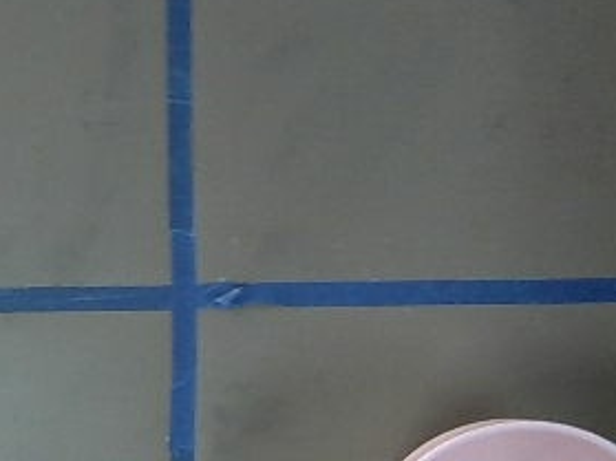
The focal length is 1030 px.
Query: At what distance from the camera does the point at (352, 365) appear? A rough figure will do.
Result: About 41 cm.
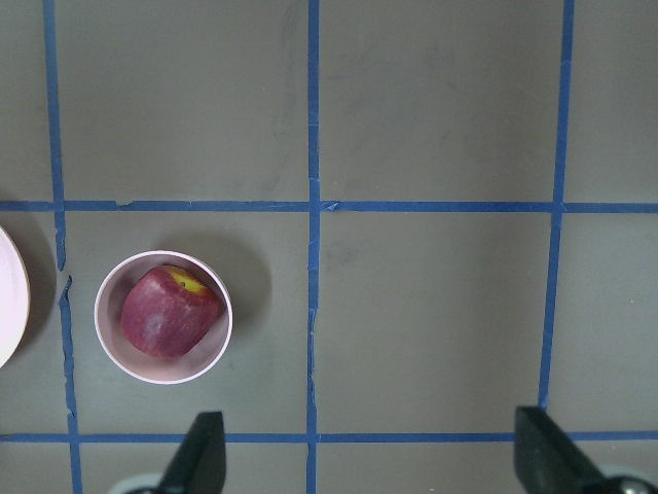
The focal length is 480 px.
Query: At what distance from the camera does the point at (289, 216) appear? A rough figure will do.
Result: About 46 cm.
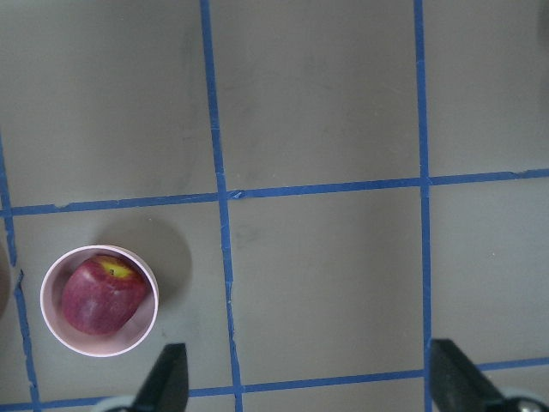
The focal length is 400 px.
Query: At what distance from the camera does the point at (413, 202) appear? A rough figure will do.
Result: About 47 cm.
